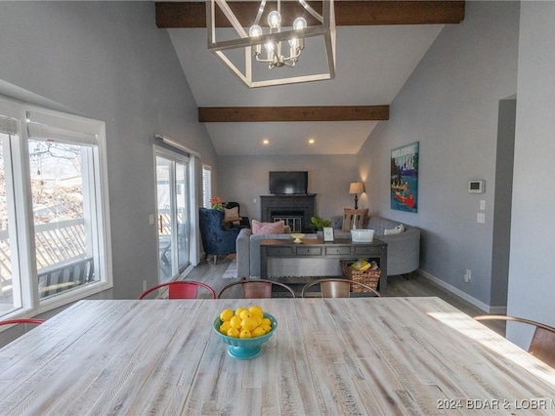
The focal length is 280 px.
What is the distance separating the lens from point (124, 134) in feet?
8.65

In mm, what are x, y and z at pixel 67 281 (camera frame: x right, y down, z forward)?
(-1726, 605, 2174)

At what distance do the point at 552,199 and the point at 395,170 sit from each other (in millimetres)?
3510

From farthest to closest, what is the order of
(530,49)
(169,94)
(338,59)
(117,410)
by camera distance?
(338,59)
(169,94)
(530,49)
(117,410)

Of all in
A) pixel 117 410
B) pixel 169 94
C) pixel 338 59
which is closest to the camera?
pixel 117 410

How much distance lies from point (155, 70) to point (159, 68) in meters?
0.15

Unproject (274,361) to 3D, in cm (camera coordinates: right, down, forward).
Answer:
(-2, 60, 108)

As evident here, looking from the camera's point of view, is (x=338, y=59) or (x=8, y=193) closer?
(x=8, y=193)

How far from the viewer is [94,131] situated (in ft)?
7.30

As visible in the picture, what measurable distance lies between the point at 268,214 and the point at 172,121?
427 cm

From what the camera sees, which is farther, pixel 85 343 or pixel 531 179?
pixel 531 179

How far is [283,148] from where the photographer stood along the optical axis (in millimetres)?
7506

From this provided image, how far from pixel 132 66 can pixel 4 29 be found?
1.38 meters

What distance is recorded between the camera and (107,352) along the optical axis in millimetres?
1111

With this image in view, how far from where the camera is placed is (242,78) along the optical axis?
161cm

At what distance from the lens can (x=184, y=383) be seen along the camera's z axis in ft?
3.09

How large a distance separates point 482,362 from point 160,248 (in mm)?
3554

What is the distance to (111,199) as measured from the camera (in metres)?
2.45

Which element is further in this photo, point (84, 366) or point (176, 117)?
point (176, 117)

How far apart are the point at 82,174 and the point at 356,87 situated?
4.74 m

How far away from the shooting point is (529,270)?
83.0 inches

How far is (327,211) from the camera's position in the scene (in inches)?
315

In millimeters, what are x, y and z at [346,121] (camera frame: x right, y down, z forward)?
(1500, -1911, 6165)
